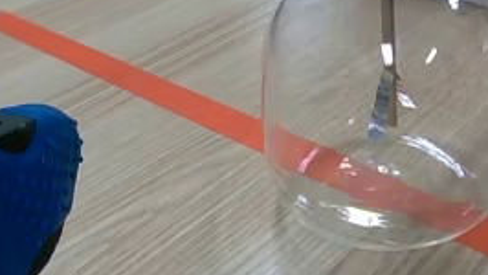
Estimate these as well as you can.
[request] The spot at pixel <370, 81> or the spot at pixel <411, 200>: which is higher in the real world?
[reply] the spot at pixel <370, 81>
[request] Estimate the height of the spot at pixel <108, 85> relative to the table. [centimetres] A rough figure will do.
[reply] approximately 0 cm
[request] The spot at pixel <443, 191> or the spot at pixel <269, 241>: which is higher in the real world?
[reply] the spot at pixel <443, 191>
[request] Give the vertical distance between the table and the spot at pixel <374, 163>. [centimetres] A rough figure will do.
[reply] approximately 4 cm
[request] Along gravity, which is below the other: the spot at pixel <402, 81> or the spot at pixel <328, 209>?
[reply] the spot at pixel <328, 209>
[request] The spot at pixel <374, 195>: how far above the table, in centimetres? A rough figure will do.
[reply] approximately 3 cm
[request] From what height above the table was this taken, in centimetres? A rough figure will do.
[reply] approximately 18 cm
